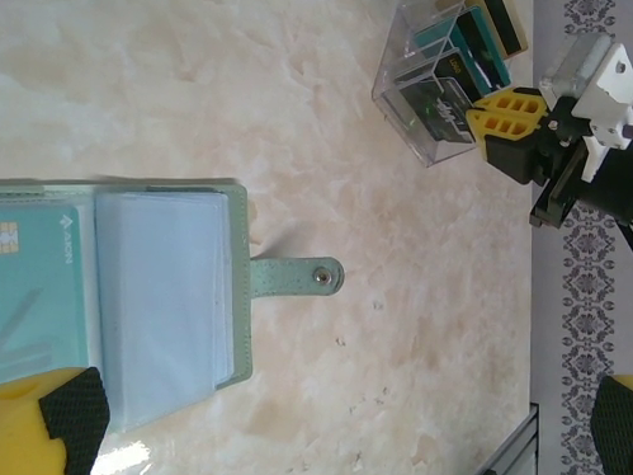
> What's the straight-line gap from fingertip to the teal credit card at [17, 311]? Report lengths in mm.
Approximately 142 mm.
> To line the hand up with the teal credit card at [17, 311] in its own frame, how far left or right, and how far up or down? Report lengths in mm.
Left by 117 mm, then down by 36 mm.
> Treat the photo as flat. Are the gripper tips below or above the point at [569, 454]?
Above.
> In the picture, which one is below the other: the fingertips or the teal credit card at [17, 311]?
The fingertips.
